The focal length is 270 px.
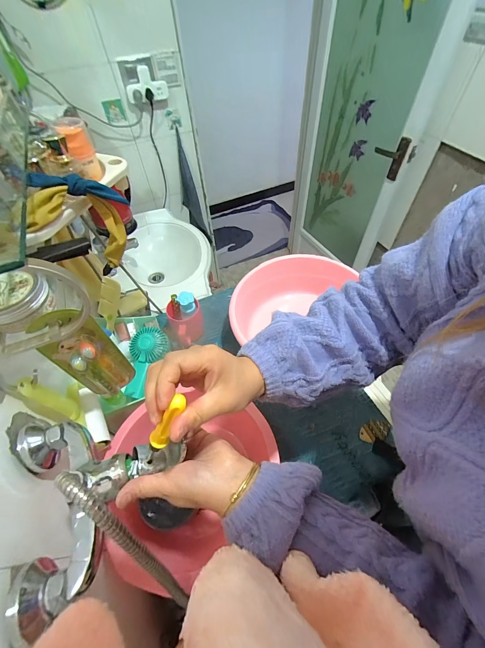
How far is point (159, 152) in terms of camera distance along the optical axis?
1.123 metres

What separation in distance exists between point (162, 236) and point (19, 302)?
0.868 metres

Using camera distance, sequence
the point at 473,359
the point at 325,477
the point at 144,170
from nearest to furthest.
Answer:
the point at 473,359 < the point at 325,477 < the point at 144,170

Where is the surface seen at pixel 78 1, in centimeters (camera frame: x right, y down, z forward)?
(-47.4, -93.0, 78.8)

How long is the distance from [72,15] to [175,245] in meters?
0.717

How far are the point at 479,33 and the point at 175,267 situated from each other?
1.153 meters

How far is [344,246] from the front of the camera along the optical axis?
162.7cm

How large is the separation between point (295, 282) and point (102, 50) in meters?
1.015

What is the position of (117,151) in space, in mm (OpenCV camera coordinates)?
(-493, -676, 1073)

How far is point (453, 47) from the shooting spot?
0.762m

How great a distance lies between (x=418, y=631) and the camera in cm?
14.1

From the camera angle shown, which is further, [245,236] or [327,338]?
[245,236]

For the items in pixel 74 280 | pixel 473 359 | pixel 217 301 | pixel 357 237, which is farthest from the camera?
pixel 357 237

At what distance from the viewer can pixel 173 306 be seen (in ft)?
2.210

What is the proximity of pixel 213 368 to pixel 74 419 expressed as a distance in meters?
0.286

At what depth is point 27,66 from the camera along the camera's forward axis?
32.25 inches

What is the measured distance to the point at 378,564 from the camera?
224 mm

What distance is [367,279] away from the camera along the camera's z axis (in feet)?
1.087

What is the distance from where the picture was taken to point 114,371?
0.398 m

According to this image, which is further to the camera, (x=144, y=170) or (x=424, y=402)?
(x=144, y=170)

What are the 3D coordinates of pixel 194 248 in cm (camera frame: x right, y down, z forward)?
(-19.4, -30.5, 111.1)

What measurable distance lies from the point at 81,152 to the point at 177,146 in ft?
2.827

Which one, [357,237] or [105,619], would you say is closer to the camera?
[105,619]
